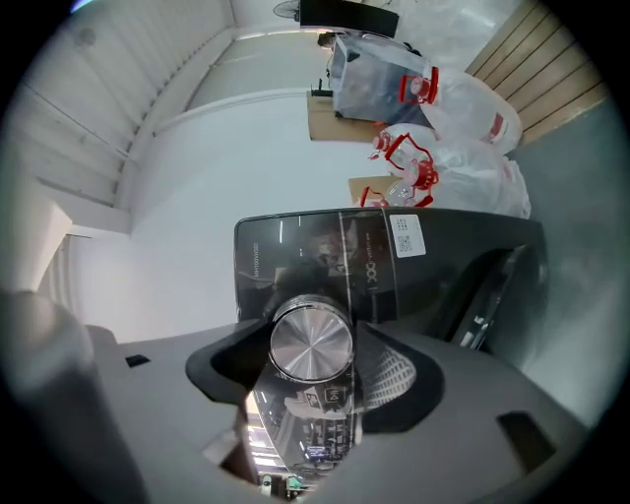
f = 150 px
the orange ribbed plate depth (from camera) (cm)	No orange ribbed plate visible.
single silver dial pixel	(310, 340)
